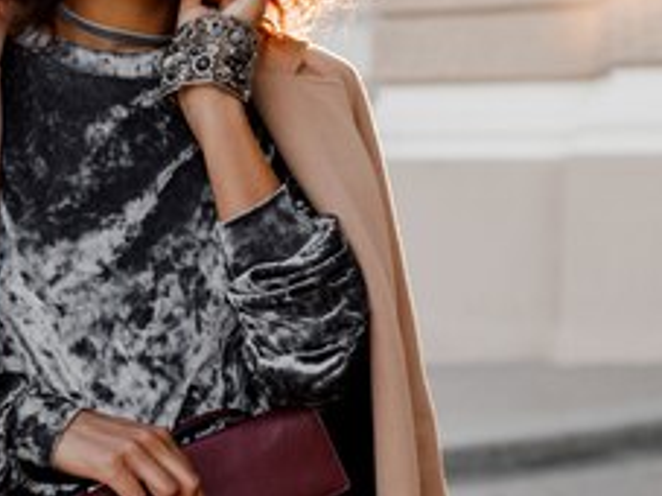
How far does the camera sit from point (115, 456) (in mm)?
1776

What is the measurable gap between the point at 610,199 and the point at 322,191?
9.34 m

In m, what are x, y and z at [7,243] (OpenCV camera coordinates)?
(-0.36, -0.01, 1.93)

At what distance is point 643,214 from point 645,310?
0.60 metres

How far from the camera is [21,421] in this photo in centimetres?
188

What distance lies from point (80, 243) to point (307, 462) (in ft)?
1.12

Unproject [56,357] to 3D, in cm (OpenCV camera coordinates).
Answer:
(-30, 12, 191)

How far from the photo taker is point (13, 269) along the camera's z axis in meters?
1.93

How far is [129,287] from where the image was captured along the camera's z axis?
190 cm

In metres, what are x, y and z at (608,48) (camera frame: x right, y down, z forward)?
(1.75, -1.27, 11.50)

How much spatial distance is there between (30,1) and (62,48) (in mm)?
79

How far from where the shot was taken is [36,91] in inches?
79.6

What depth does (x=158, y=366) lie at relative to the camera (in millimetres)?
1904

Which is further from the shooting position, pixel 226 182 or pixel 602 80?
pixel 602 80

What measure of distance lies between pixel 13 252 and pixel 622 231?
31.2 feet

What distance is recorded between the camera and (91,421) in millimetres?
1820

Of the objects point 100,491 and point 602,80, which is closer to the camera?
point 100,491

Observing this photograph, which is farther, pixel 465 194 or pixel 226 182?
pixel 465 194

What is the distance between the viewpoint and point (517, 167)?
12.0 meters

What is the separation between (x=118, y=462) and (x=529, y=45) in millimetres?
10699

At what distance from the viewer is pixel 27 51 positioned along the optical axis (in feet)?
6.75
